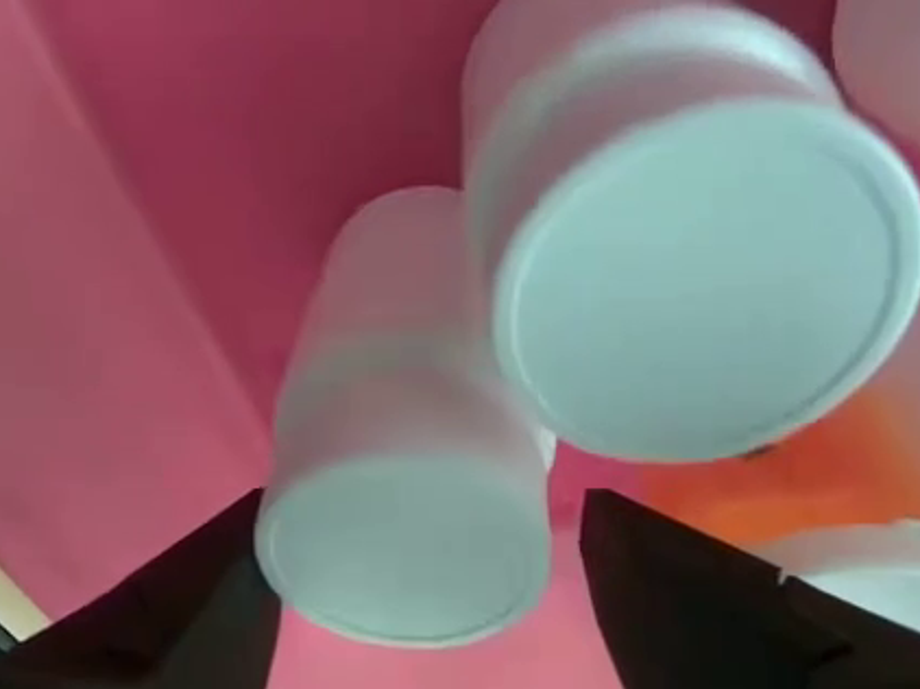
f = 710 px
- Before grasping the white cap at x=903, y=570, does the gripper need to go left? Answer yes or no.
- No.
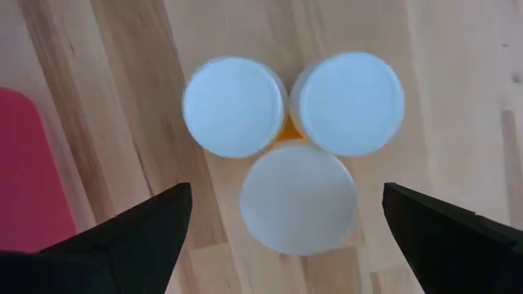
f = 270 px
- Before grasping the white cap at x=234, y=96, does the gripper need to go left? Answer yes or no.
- Yes.
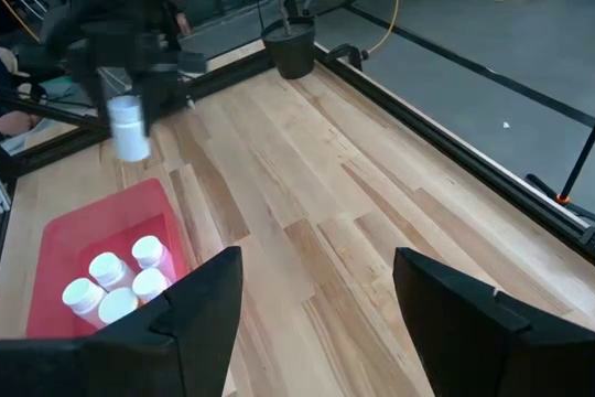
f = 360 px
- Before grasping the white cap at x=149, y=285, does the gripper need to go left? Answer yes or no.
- Yes.
